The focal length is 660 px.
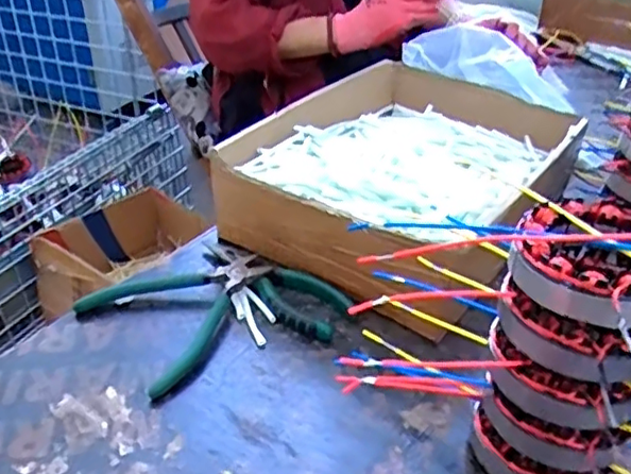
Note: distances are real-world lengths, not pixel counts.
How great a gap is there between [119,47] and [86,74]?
10.2cm

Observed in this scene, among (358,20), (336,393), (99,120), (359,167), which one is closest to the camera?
(336,393)

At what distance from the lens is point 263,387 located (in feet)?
1.52

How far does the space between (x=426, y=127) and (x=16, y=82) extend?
1140 mm

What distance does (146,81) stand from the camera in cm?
135.4

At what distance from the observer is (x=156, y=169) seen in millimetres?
1349

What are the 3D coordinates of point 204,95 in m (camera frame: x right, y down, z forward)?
(-0.190, -0.243, 1.128)

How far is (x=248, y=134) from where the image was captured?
0.59 m

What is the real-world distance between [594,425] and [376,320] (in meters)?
0.20

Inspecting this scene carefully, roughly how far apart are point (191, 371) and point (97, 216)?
0.74 meters

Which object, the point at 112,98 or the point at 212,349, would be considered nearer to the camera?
the point at 212,349

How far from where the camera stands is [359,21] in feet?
3.07

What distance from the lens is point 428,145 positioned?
2.165ft

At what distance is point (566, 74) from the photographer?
1004 millimetres

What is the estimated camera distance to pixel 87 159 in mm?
1188

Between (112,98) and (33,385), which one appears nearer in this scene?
(33,385)

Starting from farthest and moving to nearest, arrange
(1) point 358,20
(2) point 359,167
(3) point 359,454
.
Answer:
1. (1) point 358,20
2. (2) point 359,167
3. (3) point 359,454

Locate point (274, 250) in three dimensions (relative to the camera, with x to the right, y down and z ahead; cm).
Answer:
(-3.4, 1.1, 55.5)

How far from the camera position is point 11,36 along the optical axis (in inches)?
56.63

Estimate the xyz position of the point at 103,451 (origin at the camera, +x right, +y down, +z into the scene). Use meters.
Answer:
(-0.134, 0.135, 0.415)

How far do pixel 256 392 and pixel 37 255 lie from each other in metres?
0.73

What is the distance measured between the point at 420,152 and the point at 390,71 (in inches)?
6.37
